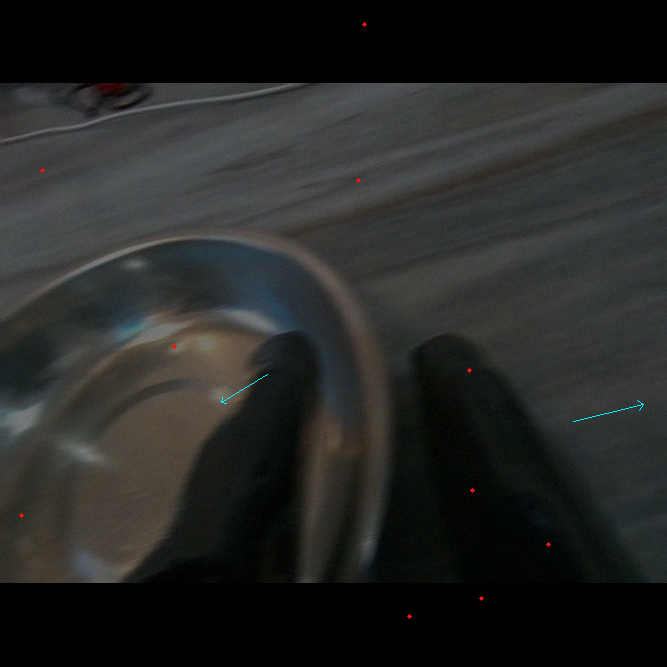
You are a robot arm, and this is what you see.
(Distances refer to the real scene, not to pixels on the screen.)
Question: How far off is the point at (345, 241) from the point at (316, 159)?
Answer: Roughly 2.7 inches

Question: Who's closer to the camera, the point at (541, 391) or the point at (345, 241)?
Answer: The point at (541, 391)

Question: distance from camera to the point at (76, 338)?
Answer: Roughly 6.3 inches

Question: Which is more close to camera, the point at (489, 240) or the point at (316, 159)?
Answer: The point at (489, 240)

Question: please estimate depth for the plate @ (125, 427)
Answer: Roughly 5.8 inches

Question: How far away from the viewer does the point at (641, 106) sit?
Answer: Roughly 6.1 inches

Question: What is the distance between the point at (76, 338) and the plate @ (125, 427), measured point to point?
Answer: Roughly 1.6 inches

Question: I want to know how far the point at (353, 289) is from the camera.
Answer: Roughly 5.1 inches

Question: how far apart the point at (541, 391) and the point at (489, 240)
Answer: Roughly 2.3 inches

